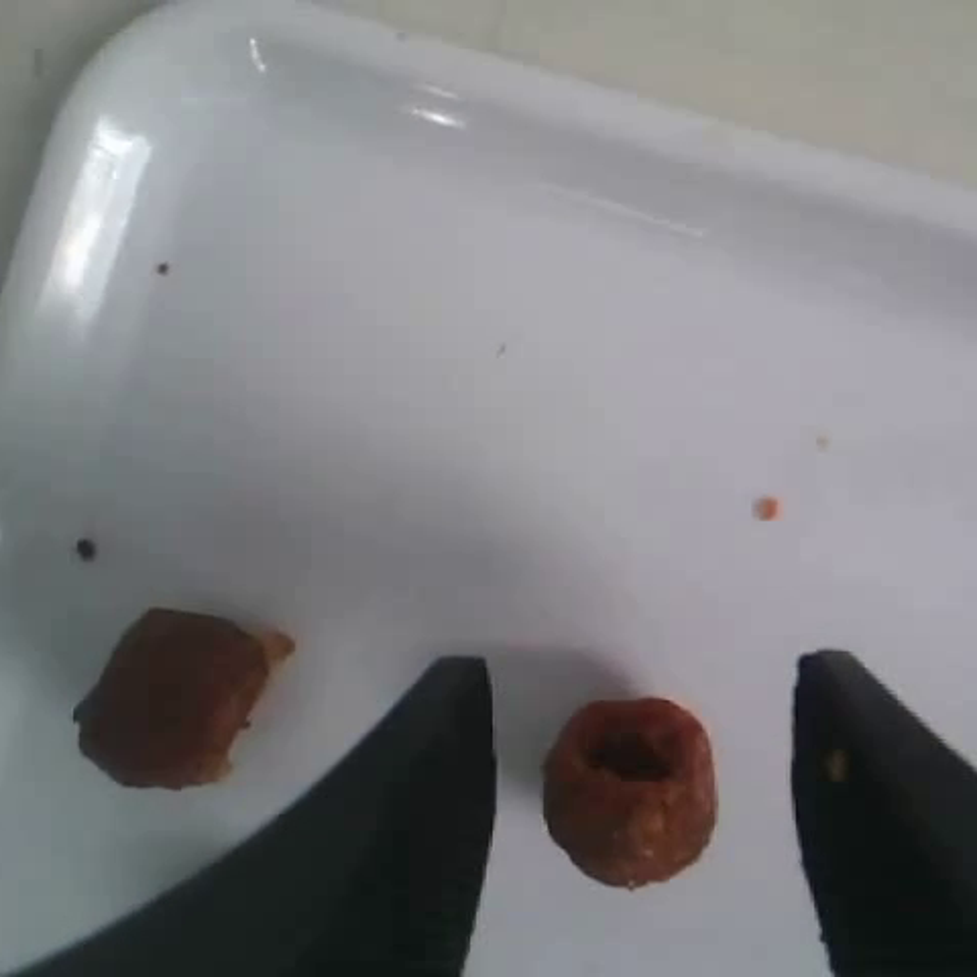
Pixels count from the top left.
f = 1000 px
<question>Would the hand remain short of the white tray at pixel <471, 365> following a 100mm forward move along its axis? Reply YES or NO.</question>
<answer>NO</answer>
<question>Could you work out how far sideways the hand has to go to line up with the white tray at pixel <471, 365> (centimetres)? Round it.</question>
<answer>3cm left</answer>
